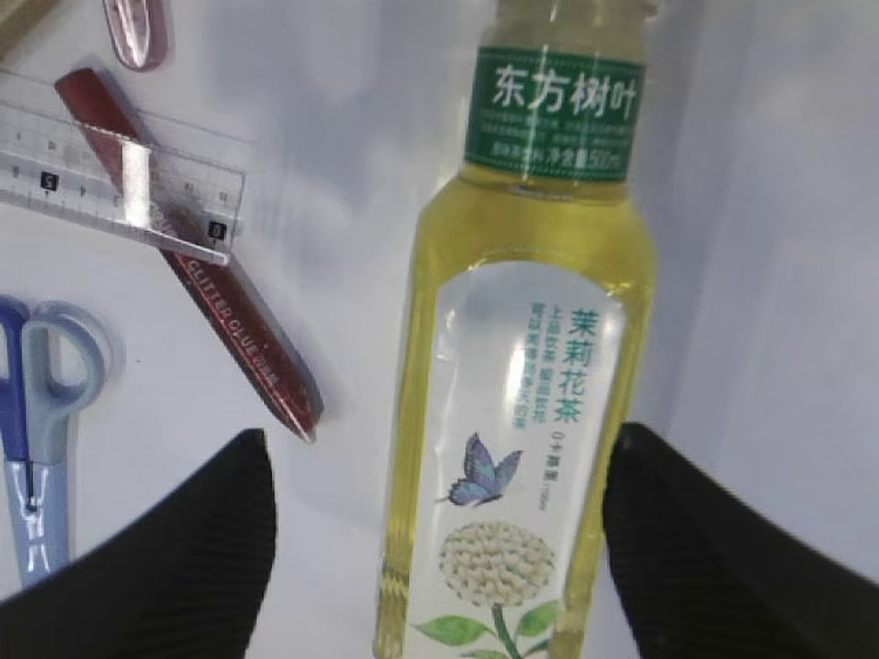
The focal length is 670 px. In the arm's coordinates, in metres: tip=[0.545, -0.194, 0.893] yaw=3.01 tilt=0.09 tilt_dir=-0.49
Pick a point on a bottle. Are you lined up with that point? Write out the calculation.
Bottle: pixel (529, 357)
Spot straight below the gripper: (447, 349)
Gap right in the picture ≈ 0.018 m
Gap up in the picture ≈ -0.001 m
Picture right, in the arm's axes = (cos(yaw), sin(yaw)) = (cos(3.01), sin(3.01)) = (-0.991, 0.131)
Picture up, in the arm's axes = (-sin(yaw), cos(yaw)) = (-0.131, -0.991)
Move = gap right × picture right + gap up × picture up = 0.018 × (-0.991, 0.131) + (-0.001) × (-0.131, -0.991) = (-0.018, 0.003) m
New position = tip + move = (0.545, -0.194) + (-0.018, 0.003) = (0.527, -0.191) m
Distance to move = √((-0.018)² + 0.003²) = 0.018 m
Lined up (within 0.02 m)? 0.018 < 0.02, so yes
